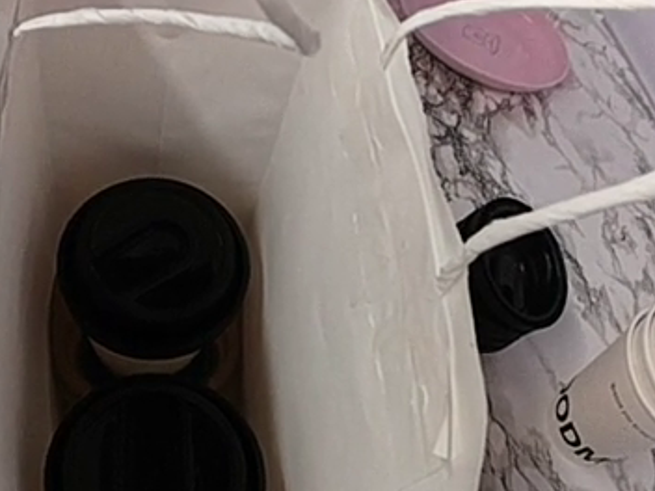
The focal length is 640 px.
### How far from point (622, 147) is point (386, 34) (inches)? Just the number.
21.8

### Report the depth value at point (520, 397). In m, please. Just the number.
0.439

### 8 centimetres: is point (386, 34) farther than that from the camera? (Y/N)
Y

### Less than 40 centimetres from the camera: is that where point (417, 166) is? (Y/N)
Y

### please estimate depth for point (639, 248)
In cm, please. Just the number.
56.4

